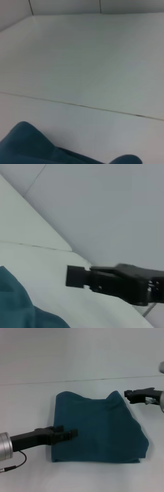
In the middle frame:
The point at (x=29, y=211) from the point at (x=76, y=203), distance?
a: 17.6 cm b: 30.4 cm c: 5.9 cm d: 10.2 cm
d: 10.2 cm
camera to the point at (x=76, y=203) distance pls
a: 49.3 cm b: 159.5 cm c: 88.6 cm
c: 88.6 cm
How much distance separates the camera from the point at (x=163, y=173)?
a: 81.1 cm b: 45.3 cm
a: 81.1 cm
How far is the point at (x=130, y=179) from where the picture was taken?
a: 43.6 cm b: 11.8 cm c: 83.7 cm d: 22.7 cm
c: 83.7 cm
Give me the depth of the point at (x=17, y=208).
a: 178.4 cm b: 385.2 cm c: 82.7 cm
c: 82.7 cm
Is the point at (x=140, y=256) nearer than 40 cm to the camera or not?
a: No b: Yes
a: No
